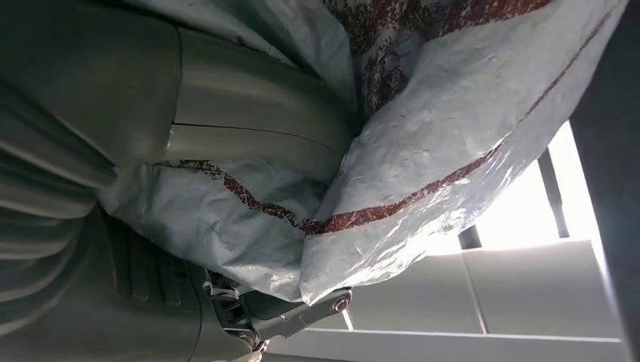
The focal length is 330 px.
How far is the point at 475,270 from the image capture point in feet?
5.528

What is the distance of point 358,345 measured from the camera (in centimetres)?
223.3

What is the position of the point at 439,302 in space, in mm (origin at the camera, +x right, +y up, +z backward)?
(682, -663, -1833)

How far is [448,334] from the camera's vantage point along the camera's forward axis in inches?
72.93

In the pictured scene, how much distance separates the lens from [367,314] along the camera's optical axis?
6.978ft

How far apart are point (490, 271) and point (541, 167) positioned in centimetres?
57.1

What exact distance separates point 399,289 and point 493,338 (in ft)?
1.773

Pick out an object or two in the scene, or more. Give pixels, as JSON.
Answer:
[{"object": "parcel", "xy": [423, 151]}]

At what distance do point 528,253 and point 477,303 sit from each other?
1.291 feet

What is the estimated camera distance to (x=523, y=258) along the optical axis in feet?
5.096

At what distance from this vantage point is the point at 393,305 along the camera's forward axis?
2.003 m

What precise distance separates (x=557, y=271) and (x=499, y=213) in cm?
36.3

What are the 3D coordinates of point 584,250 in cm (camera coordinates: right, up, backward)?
(117.3, -28.7, -142.2)

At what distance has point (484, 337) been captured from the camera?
5.727 feet

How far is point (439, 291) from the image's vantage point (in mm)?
1818
